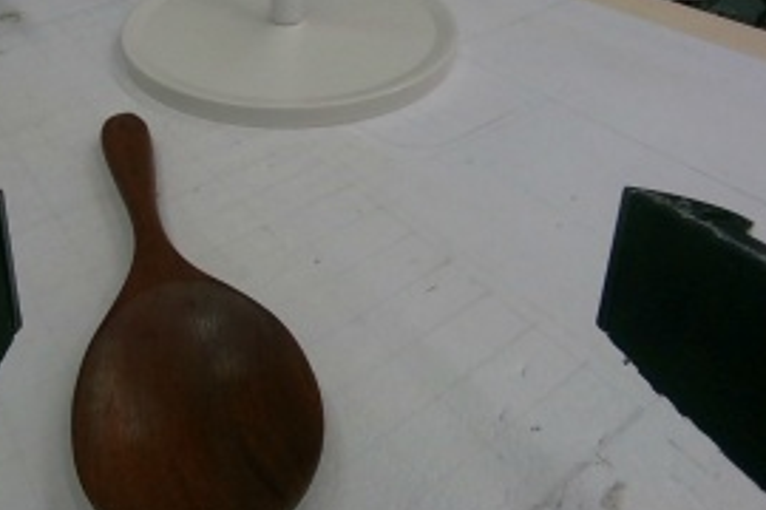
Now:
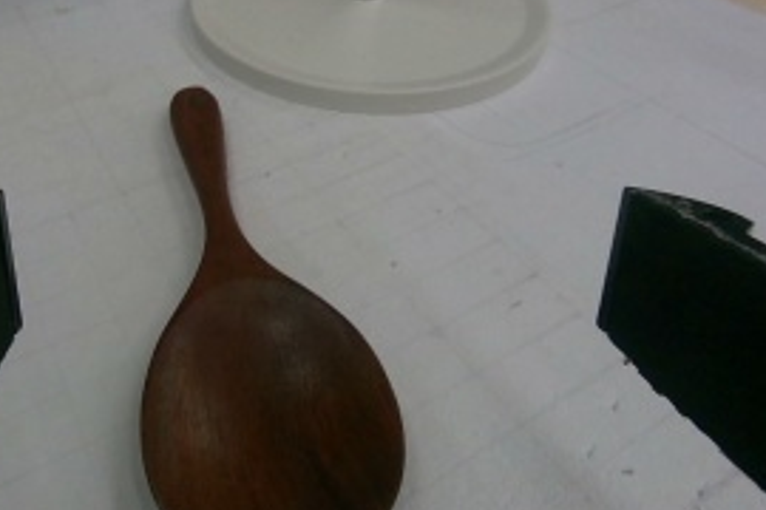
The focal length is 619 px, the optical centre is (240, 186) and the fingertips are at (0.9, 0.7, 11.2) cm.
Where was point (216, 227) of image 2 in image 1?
[145, 237]
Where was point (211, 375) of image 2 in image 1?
[140, 374]
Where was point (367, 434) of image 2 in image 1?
[290, 417]
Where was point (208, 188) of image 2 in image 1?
[137, 202]
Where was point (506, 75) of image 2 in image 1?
[418, 85]
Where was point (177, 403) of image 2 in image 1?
[107, 403]
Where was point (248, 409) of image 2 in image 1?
[177, 402]
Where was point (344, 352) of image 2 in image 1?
[269, 344]
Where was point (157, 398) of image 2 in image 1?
[88, 399]
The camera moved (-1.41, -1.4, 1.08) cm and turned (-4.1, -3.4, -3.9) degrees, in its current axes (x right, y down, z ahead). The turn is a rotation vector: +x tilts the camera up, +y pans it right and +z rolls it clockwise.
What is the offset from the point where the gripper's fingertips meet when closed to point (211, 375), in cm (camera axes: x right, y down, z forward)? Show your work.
In image 1: (140, 374)
Lens distortion: small
Without the rotation = (140, 374) rotated by (4.1, 3.4, 3.9) degrees = (168, 320)
Shift in y = 320 − 375 = -55 px
Pixels from centre = 320 − 186 = 134 px
Depth = (focal length × move down − pixels from centre × move ahead) / shift = (619 × (-1.4) − 134 × 1.08) / (-55) = (-866.6 − 144.72) / (-55) = -1011.32 / (-55) = 18.4 cm
Right of the camera = (x − centre x) × depth / focal length = (211 − 240) × 18.4 / 619 = -0.9 cm
Down from the camera = (y − centre y) × depth / focal length = (375 − 186) × 18.4 / 619 = 5.6 cm
From the fingertips = (right, down, depth) − fingertips = (-0.9, 5.6, 18.4) − (0.9, 0.7, 11.2) = (-1.8, 4.9, 7.2) cm
Between the fingers? no
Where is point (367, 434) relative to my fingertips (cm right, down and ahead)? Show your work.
In image 1: (290, 417)
Lens distortion: small
Without the rotation = (290, 417) rotated by (4.1, 3.4, 3.9) degrees = (311, 373)
Shift in y = 373 − 434 = -61 px
Pixels from centre = 373 − 186 = 187 px
Depth = (focal length × move down − pixels from centre × move ahead) / shift = (619 × (-1.4) − 187 × 1.08) / (-61) = (-866.6 − 201.96) / (-61) = -1068.56 / (-61) = 17.5 cm
Right of the camera = (x − centre x) × depth / focal length = (367 − 240) × 17.5 / 619 = 3.6 cm
Down from the camera = (y − centre y) × depth / focal length = (434 − 186) × 17.5 / 619 = 7.0 cm
From the fingertips = (right, down, depth) − fingertips = (3.6, 7.0, 17.5) − (0.9, 0.7, 11.2) = (2.7, 6.3, 6.3) cm
Between the fingers? no
